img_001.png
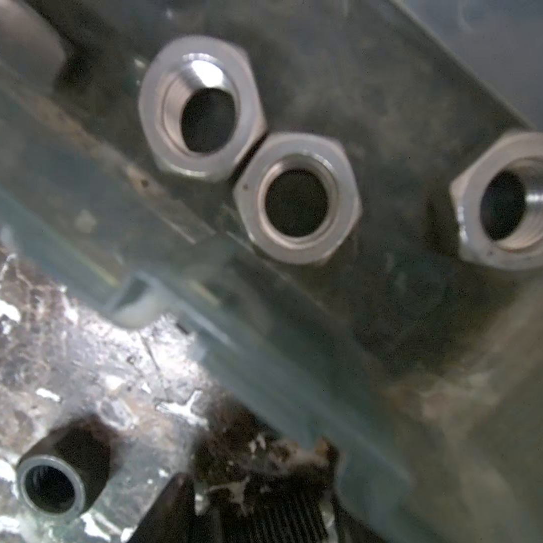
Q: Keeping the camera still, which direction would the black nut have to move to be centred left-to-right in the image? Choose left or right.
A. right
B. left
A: A
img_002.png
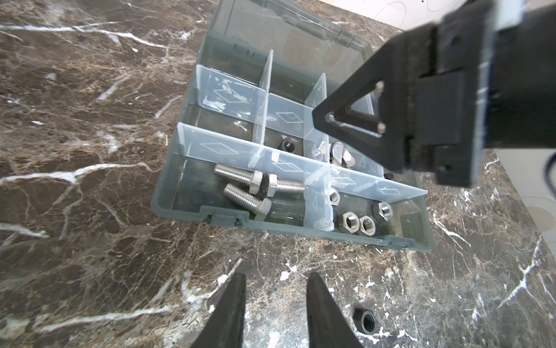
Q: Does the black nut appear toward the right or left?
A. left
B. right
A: B
